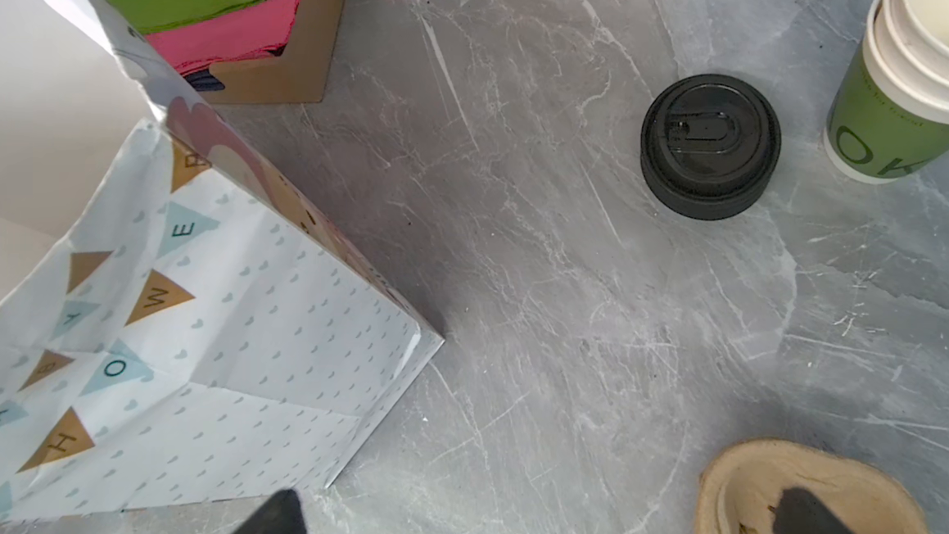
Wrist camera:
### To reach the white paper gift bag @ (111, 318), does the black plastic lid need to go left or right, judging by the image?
Left

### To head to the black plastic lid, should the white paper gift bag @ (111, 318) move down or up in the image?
Up

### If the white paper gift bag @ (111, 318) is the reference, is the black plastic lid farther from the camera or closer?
Farther

